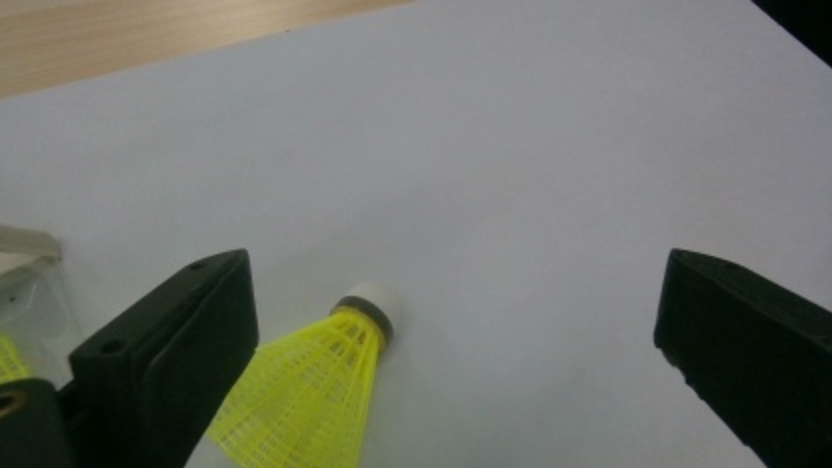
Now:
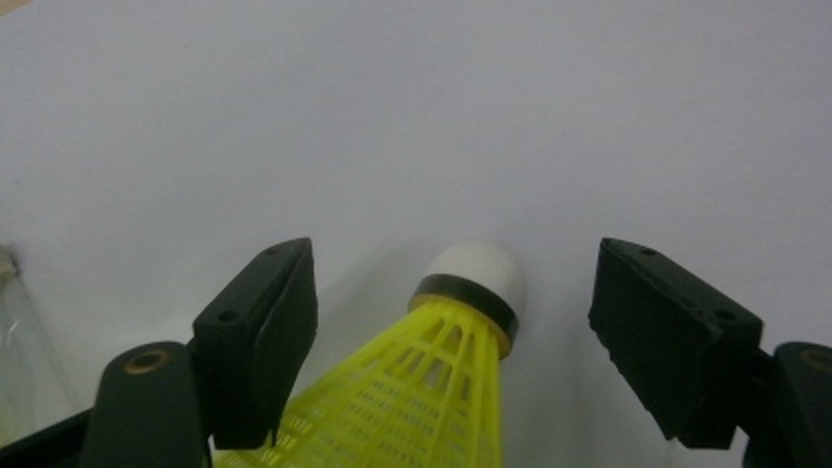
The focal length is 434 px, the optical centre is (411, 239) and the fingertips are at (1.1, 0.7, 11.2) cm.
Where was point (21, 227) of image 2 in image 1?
[67, 228]
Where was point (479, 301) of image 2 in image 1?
[373, 315]
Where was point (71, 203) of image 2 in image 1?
[106, 216]
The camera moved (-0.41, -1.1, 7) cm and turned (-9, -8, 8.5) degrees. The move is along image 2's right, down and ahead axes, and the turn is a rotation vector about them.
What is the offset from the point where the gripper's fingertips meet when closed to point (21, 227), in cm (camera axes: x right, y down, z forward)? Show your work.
Same point in image 1: (67, 228)
Lens distortion: small
Corrected for the turn = (67, 228) rotated by (9, 8, -8.5) degrees = (151, 206)
Disparity in x = 151 - 21 = 130 px
Pixels from centre = 151 - 411 = -260 px
Depth = (focal length * move right - pixels from centre * move ahead) / disparity = (434 * (-0.41) - (-260) * 7) / 130 = (-177.94 - (-1820)) / 130 = 1642.06 / 130 = 12.6 cm
Right of the camera = (x - centre x) * depth / focal length = (21 - 411) * 12.6 / 434 = -11.3 cm
Down from the camera = (y - centre y) * depth / focal length = (227 - 239) * 12.6 / 434 = -0.3 cm
Offset = (right, down, depth) - fingertips = (-11.3, -0.3, 12.6) - (1.1, 0.7, 11.2) = (-12.4, -1.0, 1.4) cm
Would the fingertips close on that exact spot? no
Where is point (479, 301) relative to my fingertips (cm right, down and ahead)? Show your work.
Same point in image 1: (373, 315)
Lens distortion: small
Corrected for the turn = (373, 315) rotated by (9, 8, -8.5) degrees = (440, 246)
Disparity in y = 246 - 301 = -55 px
Pixels from centre = 246 - 239 = 7 px
Depth = (focal length * move down - pixels from centre * move ahead) / disparity = (434 * (-1.1) - 7 * 7) / (-55) = (-477.4 - 49) / (-55) = -526.4 / (-55) = 9.6 cm
Right of the camera = (x - centre x) * depth / focal length = (479 - 411) * 9.6 / 434 = 1.5 cm
Down from the camera = (y - centre y) * depth / focal length = (301 - 239) * 9.6 / 434 = 1.4 cm
Offset = (right, down, depth) - fingertips = (1.5, 1.4, 9.6) - (1.1, 0.7, 11.2) = (0.4, 0.7, -1.6) cm
Would the fingertips close on that exact spot? yes
